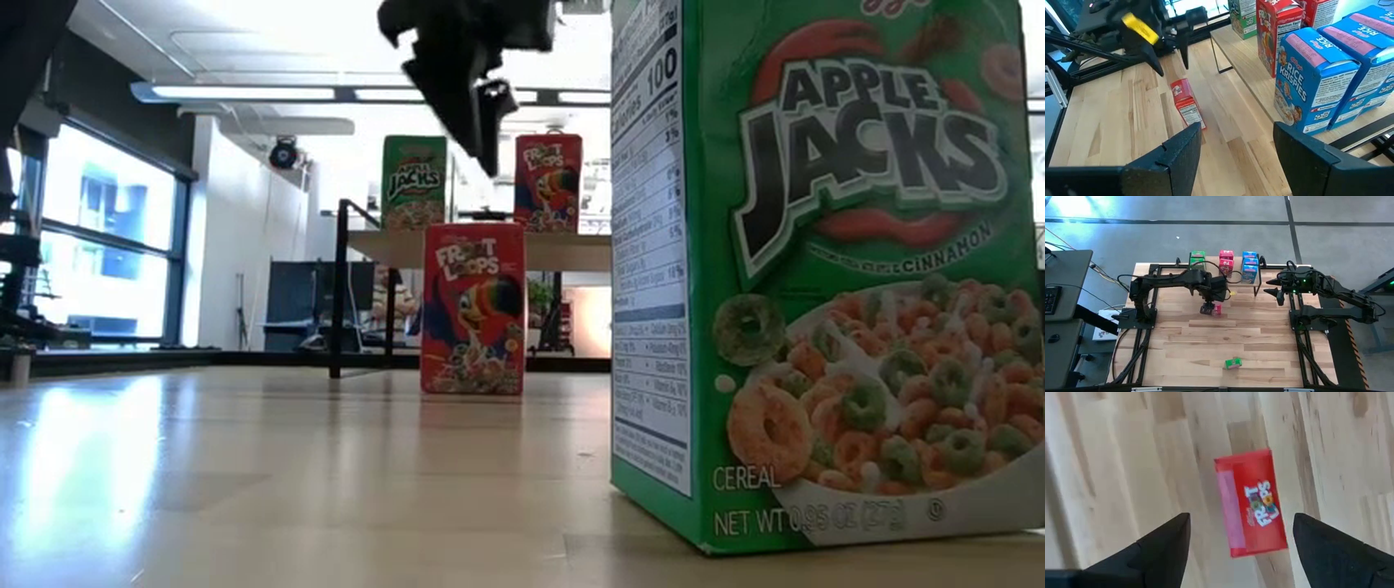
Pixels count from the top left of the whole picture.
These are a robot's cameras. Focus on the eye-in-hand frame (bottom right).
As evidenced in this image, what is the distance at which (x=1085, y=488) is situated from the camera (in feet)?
0.970

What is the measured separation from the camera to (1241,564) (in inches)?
11.58

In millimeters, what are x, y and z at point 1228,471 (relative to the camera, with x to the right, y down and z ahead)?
(6, -13, 156)

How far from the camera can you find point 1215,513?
28.8cm

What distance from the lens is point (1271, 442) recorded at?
0.893 ft

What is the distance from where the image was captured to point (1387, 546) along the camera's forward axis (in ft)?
0.913

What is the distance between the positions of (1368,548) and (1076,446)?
319 mm

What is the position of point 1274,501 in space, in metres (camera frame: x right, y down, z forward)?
(0.037, 0.007, 0.157)

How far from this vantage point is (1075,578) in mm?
36

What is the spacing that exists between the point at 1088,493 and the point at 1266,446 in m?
0.227

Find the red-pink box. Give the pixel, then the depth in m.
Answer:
(1253,502), 0.157 m

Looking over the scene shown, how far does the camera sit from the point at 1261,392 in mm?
266

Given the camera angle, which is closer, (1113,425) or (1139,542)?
(1139,542)

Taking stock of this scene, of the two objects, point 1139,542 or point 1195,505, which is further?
point 1195,505

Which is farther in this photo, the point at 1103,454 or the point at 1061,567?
the point at 1103,454

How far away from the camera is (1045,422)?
288 mm

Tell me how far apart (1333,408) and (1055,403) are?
33.2 cm

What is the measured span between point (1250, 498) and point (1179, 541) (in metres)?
0.080
